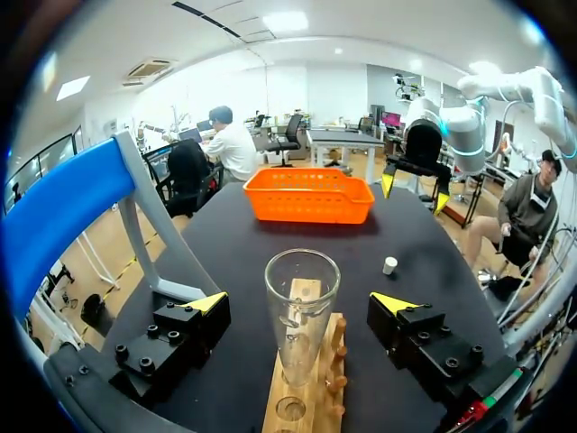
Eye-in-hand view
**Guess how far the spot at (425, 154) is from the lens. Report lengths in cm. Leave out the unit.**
28.4

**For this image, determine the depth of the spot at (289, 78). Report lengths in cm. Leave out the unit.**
385.9

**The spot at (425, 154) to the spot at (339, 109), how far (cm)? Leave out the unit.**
499.7

